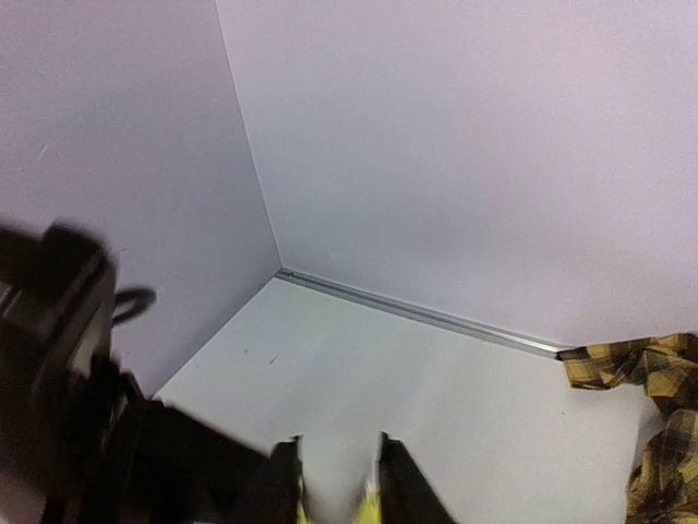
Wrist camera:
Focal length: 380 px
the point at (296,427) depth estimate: 530 millimetres
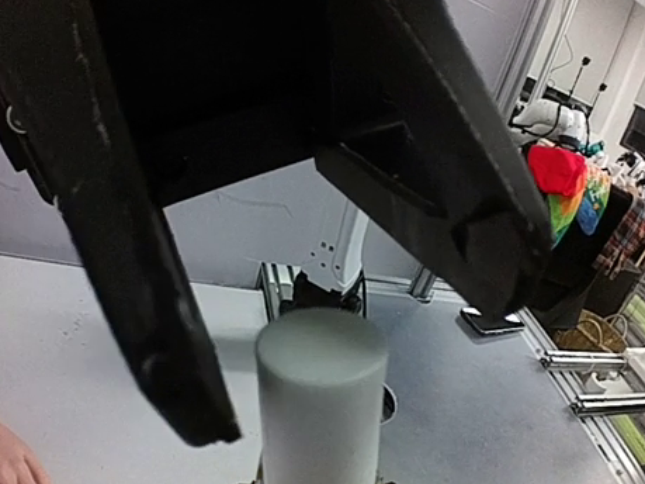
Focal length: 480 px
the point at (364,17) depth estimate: 68 millimetres
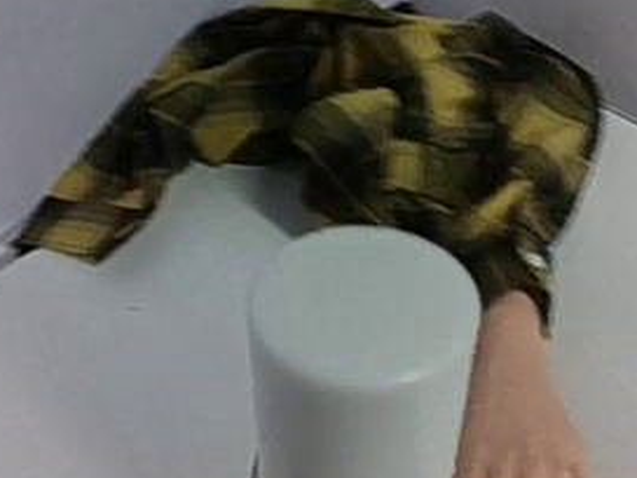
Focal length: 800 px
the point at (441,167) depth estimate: 594 millimetres
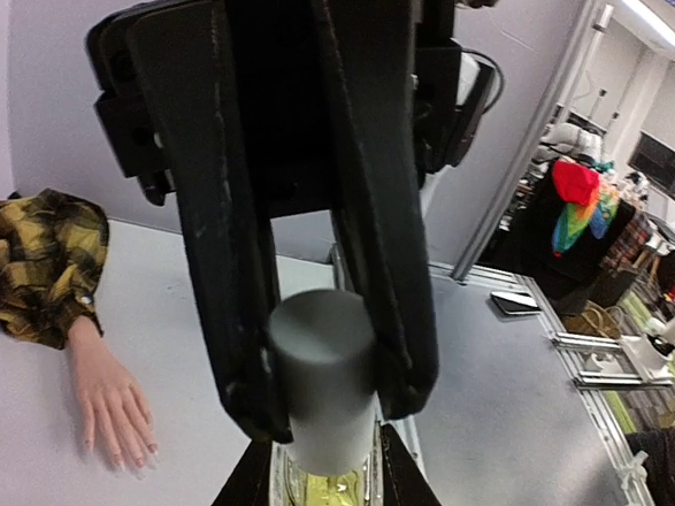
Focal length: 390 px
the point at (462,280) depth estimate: 899 millimetres
